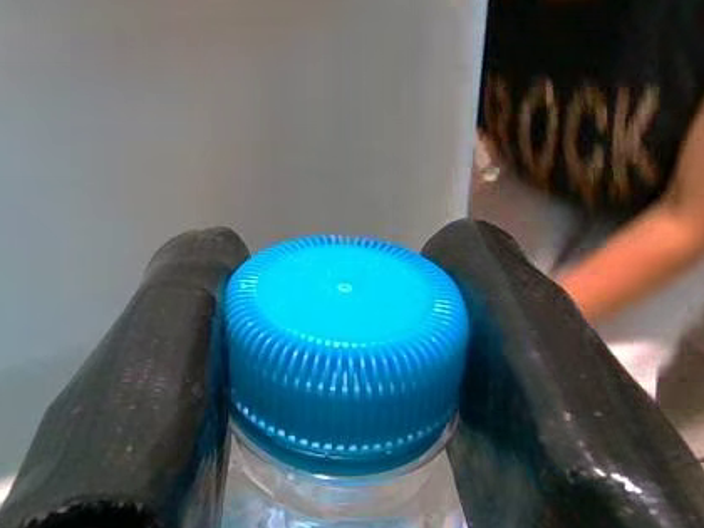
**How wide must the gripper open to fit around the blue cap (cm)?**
2.5 cm

